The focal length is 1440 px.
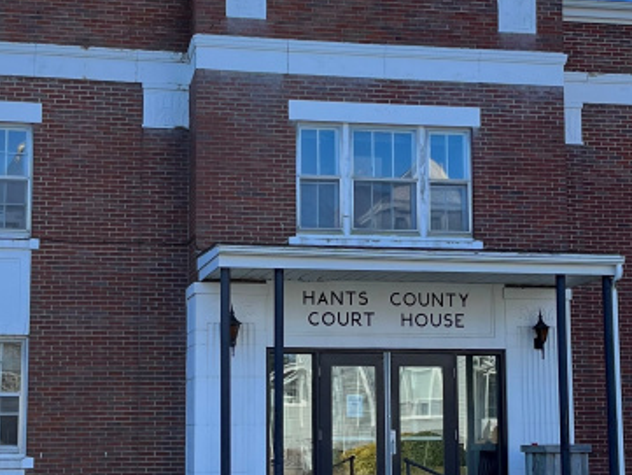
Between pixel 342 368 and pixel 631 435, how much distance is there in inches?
179

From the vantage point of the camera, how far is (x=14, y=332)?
745 inches

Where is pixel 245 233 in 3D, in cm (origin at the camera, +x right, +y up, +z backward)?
(-91, 5, -1885)

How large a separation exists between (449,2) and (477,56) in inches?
34.0

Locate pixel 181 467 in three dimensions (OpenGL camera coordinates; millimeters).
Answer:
(-1783, -3028, -19241)

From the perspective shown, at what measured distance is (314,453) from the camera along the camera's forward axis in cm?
1909

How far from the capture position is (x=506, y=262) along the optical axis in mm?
18397

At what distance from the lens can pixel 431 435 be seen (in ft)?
64.2

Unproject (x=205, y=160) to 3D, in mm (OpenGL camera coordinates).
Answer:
(-1448, 1012, -18896)

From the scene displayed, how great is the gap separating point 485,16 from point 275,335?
5662 mm

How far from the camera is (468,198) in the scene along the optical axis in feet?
64.8

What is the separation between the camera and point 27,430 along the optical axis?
1887 centimetres

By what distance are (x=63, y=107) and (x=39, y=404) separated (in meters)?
3.94

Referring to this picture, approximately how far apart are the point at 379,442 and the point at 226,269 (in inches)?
134

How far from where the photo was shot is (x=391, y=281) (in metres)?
19.2

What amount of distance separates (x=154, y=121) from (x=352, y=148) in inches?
107

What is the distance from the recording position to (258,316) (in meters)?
19.1

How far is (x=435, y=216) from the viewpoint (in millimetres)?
19619
